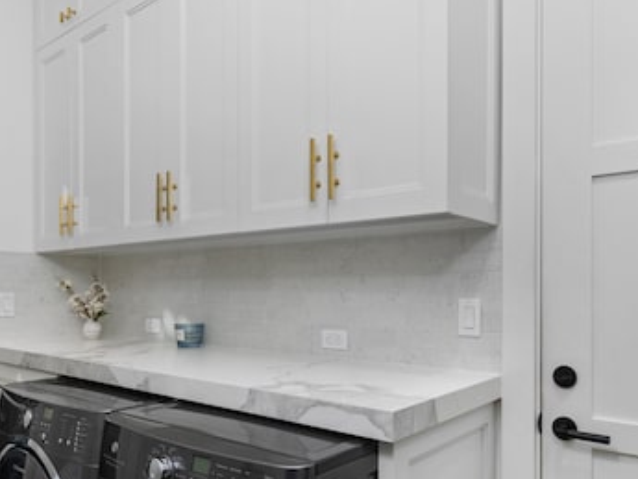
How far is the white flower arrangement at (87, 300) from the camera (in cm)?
261.9
